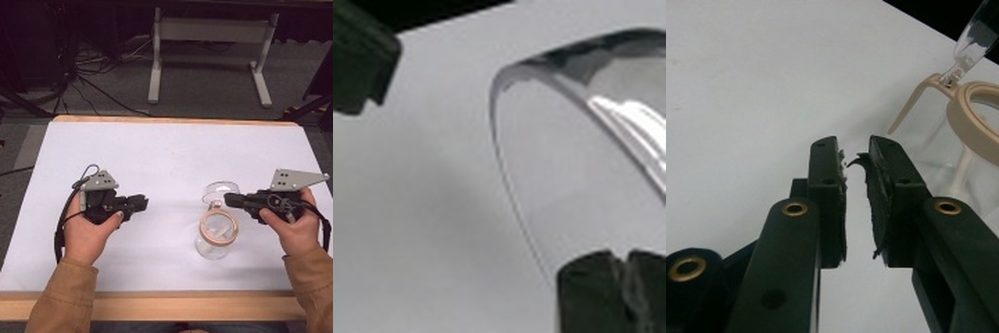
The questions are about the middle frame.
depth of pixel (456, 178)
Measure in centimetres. 40 centimeters.
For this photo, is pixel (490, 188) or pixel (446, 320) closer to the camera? Pixel (446, 320).
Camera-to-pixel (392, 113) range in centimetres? 46 centimeters.
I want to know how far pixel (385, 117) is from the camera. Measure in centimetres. 46 centimeters.
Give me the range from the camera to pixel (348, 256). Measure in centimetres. 36 centimeters.
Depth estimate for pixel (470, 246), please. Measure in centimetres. 35 centimeters.
